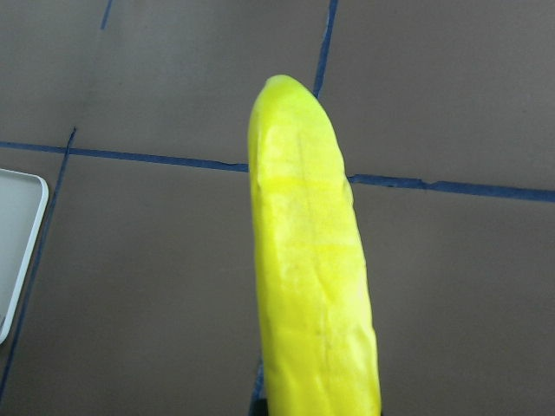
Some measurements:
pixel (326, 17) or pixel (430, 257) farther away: pixel (326, 17)
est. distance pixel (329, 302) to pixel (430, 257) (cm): 27.3
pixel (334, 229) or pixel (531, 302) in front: pixel (334, 229)
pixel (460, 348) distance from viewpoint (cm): 34.0
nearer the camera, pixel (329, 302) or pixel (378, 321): pixel (329, 302)
